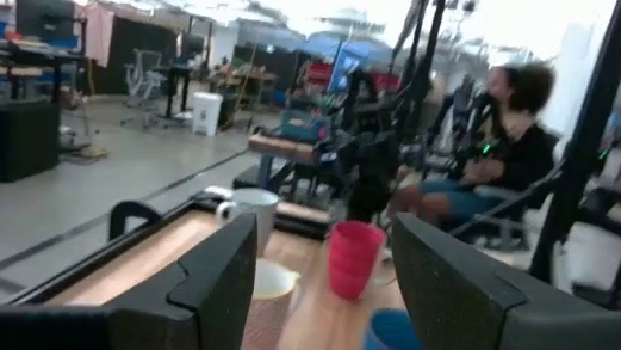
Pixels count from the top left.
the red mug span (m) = 0.13
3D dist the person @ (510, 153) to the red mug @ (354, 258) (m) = 1.63
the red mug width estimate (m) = 0.07
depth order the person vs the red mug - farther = person
